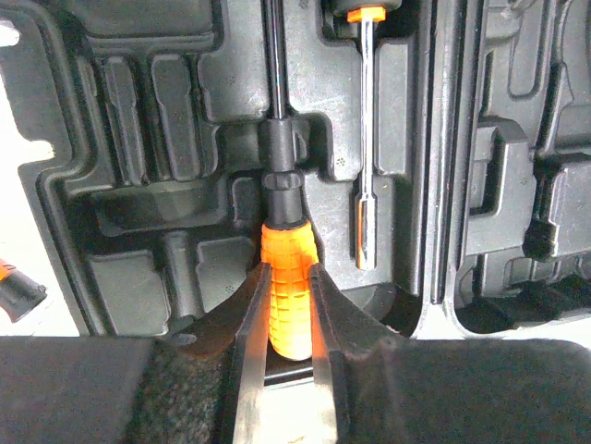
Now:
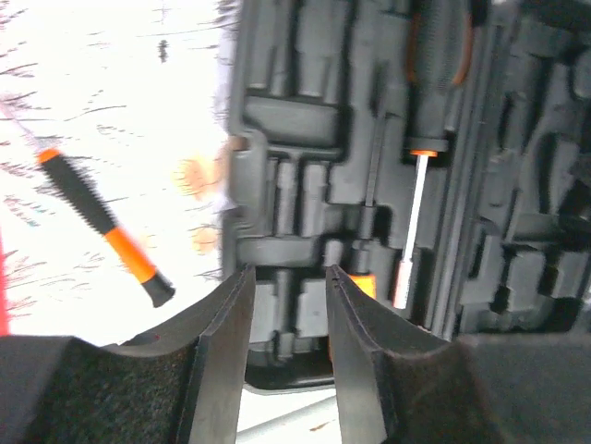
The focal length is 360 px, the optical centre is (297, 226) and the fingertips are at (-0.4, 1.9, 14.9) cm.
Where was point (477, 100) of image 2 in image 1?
out of view
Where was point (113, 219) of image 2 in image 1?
out of view
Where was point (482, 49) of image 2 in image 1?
out of view
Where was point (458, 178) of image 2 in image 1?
[431, 52]
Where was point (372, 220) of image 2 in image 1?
[292, 140]
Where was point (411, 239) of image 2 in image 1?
[367, 162]
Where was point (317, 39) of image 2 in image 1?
out of view
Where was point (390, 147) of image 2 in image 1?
[299, 13]
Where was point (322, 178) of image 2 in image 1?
[190, 81]
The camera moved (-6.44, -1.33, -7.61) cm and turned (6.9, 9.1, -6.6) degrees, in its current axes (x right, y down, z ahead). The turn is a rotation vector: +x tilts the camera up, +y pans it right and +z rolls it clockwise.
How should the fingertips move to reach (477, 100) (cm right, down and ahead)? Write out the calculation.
Same point in image 1: out of view, so can't triangulate
Depth by eye ~ 21.3 cm
Right of the camera ~ 10.8 cm
Down from the camera ~ -7.6 cm
Offset = (right, down, depth) - fingertips = (10.8, -7.6, 21.3) - (-0.4, 1.9, 14.9) = (11.2, -9.5, 6.4) cm
Between the fingers? no
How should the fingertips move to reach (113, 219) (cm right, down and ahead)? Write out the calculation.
Same point in image 1: out of view, so can't triangulate
Depth by eye ~ 18.4 cm
Right of the camera = (x - centre x) * depth / focal length = (113 - 297) * 18.4 / 360 = -9.4 cm
Down from the camera = (y - centre y) * depth / focal length = (219 - 226) * 18.4 / 360 = -0.4 cm
Offset = (right, down, depth) - fingertips = (-9.4, -0.4, 18.4) - (-0.4, 1.9, 14.9) = (-9.0, -2.3, 3.5) cm
Between the fingers? no
